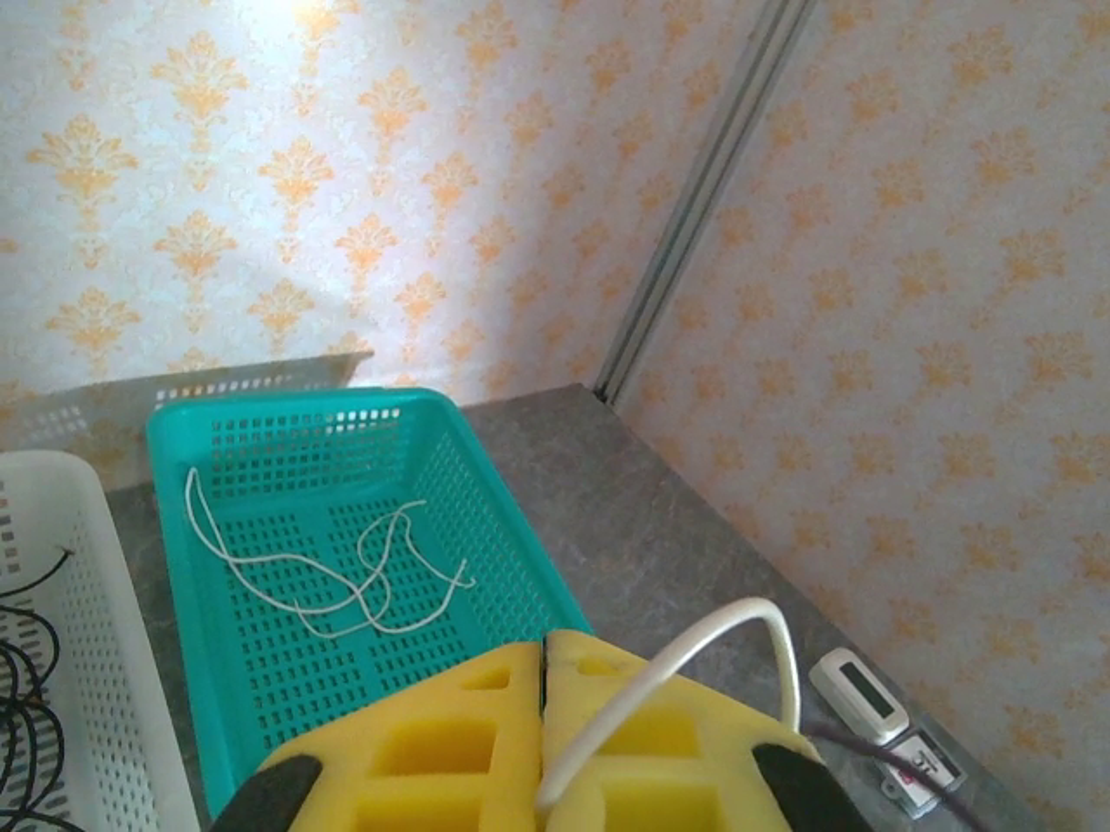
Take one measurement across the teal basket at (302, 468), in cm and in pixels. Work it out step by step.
Actual span: about 27.5 cm
Opposite edges: (176, 617), (489, 462)
Span in pixels = sqrt((489 - 176)^2 + (617 - 462)^2) = 349 px
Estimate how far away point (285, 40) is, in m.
0.465
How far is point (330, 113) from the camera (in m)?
0.516
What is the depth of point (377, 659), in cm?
54.2
